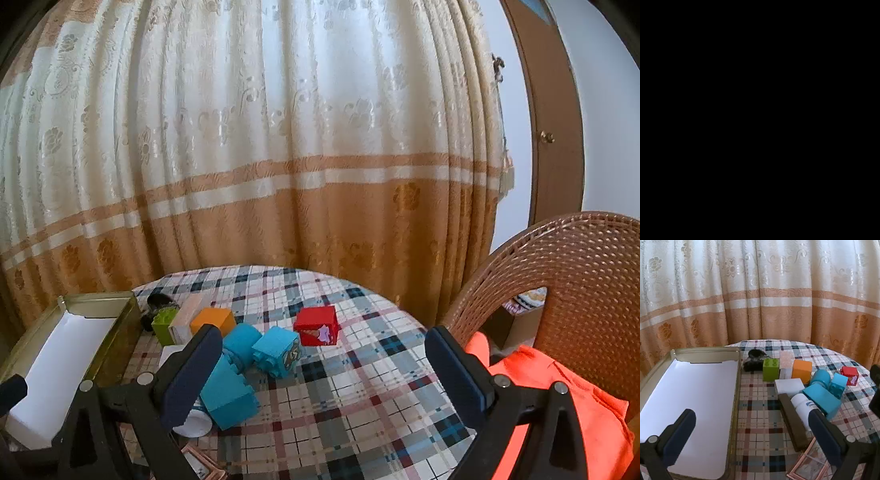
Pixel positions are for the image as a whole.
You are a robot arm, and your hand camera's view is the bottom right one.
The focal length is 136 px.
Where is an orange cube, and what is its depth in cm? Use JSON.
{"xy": [801, 371], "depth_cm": 25.5}
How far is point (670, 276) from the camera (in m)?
0.42
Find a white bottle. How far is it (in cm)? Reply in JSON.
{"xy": [802, 408], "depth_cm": 18.1}
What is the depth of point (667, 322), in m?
0.52
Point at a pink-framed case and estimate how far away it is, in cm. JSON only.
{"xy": [807, 468], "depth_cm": 13.1}
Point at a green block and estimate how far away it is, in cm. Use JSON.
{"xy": [771, 369], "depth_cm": 27.4}
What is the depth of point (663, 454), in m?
0.05
